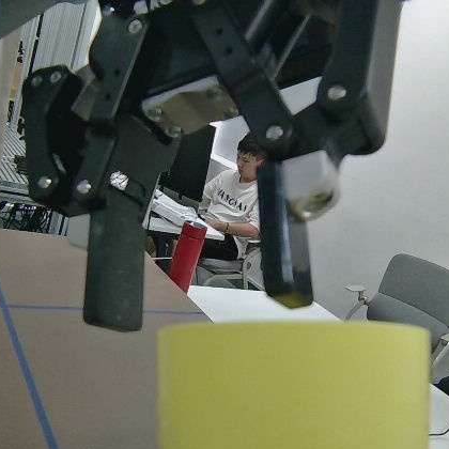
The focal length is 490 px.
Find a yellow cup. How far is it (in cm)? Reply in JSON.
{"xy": [296, 417], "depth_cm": 10.3}
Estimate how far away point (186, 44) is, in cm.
18.6
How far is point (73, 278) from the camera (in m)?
1.01
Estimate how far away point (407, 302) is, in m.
2.61
